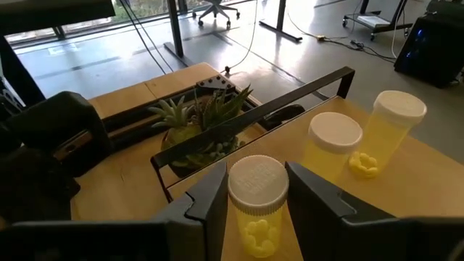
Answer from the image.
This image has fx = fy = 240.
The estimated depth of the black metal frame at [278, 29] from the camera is 2987 millimeters.
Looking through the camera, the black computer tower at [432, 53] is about 2012 millimeters away.
